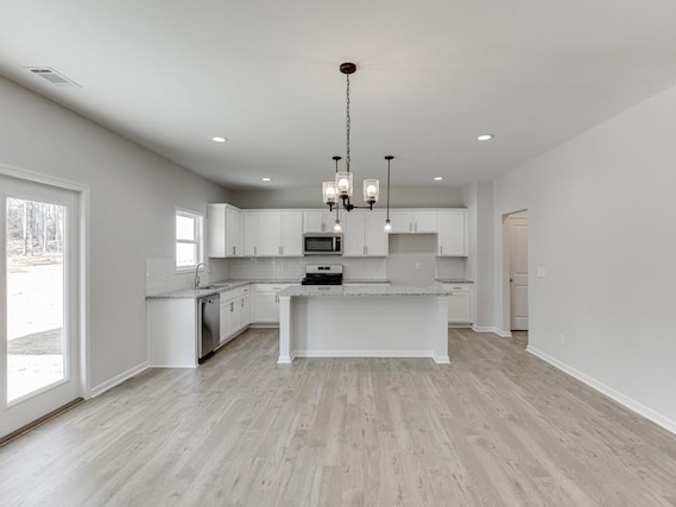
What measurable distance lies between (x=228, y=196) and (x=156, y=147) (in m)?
2.84

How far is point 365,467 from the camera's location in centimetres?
230

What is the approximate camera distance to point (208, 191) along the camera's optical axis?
245 inches

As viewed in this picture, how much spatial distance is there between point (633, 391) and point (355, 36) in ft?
12.0

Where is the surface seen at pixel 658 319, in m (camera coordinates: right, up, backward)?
(2.61, -0.54, -2.84)

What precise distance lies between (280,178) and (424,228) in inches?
110

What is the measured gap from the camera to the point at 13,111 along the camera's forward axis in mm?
2720

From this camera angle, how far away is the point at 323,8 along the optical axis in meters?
1.86

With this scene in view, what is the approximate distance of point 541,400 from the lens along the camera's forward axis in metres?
3.30

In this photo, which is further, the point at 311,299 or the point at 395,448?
the point at 311,299

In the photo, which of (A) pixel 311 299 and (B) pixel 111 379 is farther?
(A) pixel 311 299

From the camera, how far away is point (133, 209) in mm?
4105

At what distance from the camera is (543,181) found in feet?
14.9

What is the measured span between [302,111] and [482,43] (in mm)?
1608

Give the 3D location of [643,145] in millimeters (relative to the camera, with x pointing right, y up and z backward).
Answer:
(2626, 929, -3002)

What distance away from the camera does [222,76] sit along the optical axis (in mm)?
2608

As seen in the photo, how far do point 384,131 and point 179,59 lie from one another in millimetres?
2059

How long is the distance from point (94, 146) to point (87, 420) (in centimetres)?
251

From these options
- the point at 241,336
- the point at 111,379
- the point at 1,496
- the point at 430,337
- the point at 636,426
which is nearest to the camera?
the point at 1,496

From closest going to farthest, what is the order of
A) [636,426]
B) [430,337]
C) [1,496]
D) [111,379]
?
[1,496], [636,426], [111,379], [430,337]

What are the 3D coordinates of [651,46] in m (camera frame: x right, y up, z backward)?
(1.96, 1.29, -2.17)

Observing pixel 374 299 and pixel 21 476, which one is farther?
pixel 374 299

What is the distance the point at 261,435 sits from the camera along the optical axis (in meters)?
2.74
